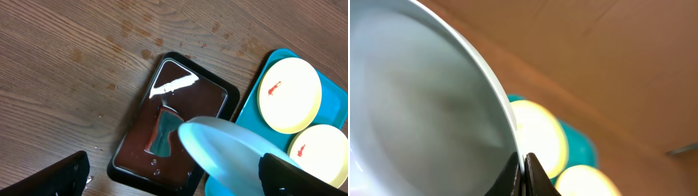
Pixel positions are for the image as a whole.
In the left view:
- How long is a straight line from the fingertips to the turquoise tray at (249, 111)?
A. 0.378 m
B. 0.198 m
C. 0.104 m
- A
